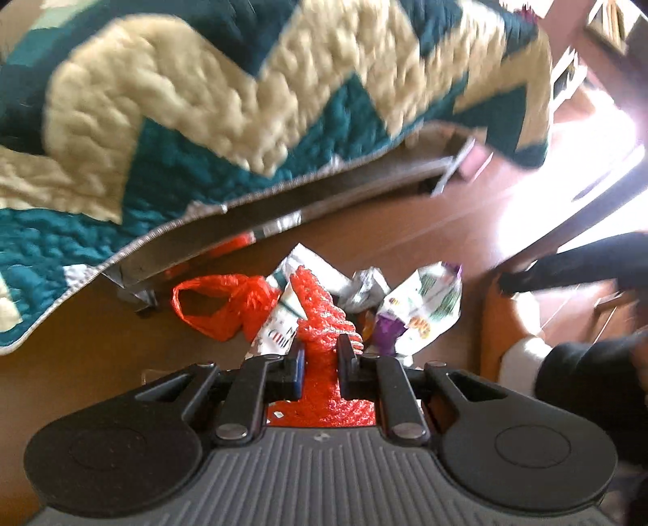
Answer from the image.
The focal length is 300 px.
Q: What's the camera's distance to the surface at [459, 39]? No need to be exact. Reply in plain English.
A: The surface at [459, 39] lies at roughly 191 mm from the camera.
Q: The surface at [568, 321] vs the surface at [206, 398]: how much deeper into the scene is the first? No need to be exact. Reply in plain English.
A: The additional distance from the camera to the surface at [568, 321], beyond the surface at [206, 398], is 435 mm.
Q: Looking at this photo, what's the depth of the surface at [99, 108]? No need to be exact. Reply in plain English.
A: The distance between the lens and the surface at [99, 108] is 122 mm.
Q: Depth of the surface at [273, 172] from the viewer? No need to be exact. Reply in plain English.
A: By my estimate, the surface at [273, 172] is 256 mm from the camera.
